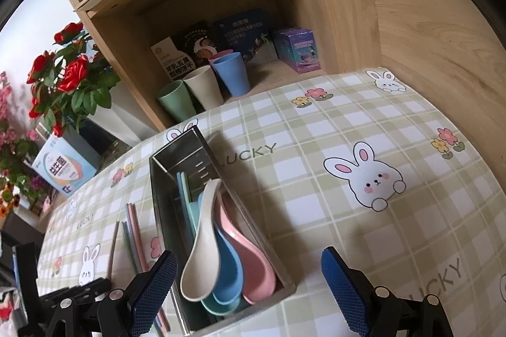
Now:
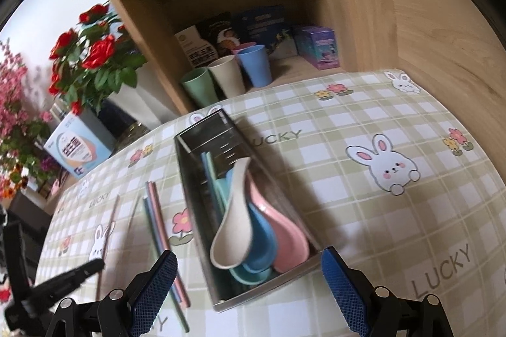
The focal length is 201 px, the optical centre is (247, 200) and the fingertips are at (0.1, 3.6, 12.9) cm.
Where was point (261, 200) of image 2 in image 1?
[229, 225]
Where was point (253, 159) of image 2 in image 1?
[222, 181]
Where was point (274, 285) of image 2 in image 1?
[245, 314]
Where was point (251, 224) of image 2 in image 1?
[219, 252]
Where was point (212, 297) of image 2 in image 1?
[183, 329]
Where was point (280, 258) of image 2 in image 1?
[249, 288]
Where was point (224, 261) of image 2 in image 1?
[193, 293]
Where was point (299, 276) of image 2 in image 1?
[271, 304]
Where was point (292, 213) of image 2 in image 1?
[260, 240]
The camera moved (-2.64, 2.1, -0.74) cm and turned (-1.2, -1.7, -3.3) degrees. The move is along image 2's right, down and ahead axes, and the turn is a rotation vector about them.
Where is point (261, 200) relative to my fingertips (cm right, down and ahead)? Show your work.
In image 1: (229, 225)
Lens distortion: small
Corrected for the turn = (229, 225) rotated by (1.2, 1.7, 3.3) degrees = (234, 220)
Parallax in x = 234 − 261 = -27 px
Pixels from centre = 234 − 247 = -13 px
Depth = (focal length × move right − pixels from centre × move ahead) ÷ parallax = (201 × (-2.64) − (-13) × (-0.74)) ÷ (-27) = (-530.64 − 9.62) ÷ (-27) = -540.26 ÷ (-27) = 20.0 cm
Right of the camera = (x − centre x) × depth ÷ focal length = (261 − 247) × 20.0 ÷ 201 = 1.4 cm
Down from the camera = (y − centre y) × depth ÷ focal length = (200 − 200) × 20.0 ÷ 201 = 0.0 cm
From the fingertips = (right, down, depth) − fingertips = (1.4, 0.0, 20.0) − (0.1, 3.6, 12.9) = (1.3, -3.6, 7.1) cm
Would the fingertips close on that exact spot? no
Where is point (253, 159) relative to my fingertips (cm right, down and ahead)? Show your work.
In image 1: (222, 181)
Lens distortion: small
Corrected for the turn = (222, 181) rotated by (1.2, 1.7, 3.3) degrees = (229, 176)
Parallax in x = 229 − 253 = -24 px
Pixels from centre = 229 − 247 = -18 px
Depth = (focal length × move right − pixels from centre × move ahead) ÷ parallax = (201 × (-2.64) − (-18) × (-0.74)) ÷ (-24) = (-530.64 − 13.32) ÷ (-24) = -543.96 ÷ (-24) = 22.7 cm
Right of the camera = (x − centre x) × depth ÷ focal length = (253 − 247) × 22.7 ÷ 201 = 0.7 cm
Down from the camera = (y − centre y) × depth ÷ focal length = (159 − 200) × 22.7 ÷ 201 = -4.6 cm
From the fingertips = (right, down, depth) − fingertips = (0.7, -4.6, 22.7) − (0.1, 3.6, 12.9) = (0.6, -8.2, 9.8) cm
Would the fingertips close on that exact spot? no
